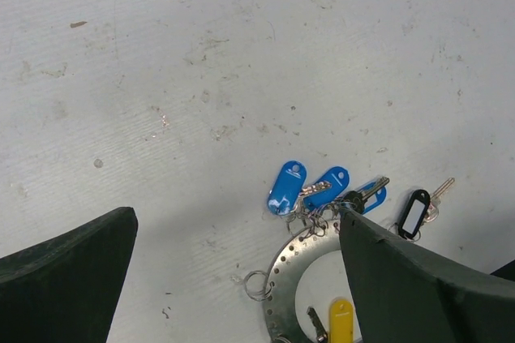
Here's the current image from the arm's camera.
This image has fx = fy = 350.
Query: Locate the black-tagged key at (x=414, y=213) relative to the gripper fingertips. Express the answer as x, y, z in inches on the camera axes x right, y down, z forward.
Result: 6.1, 0.7, 6.6
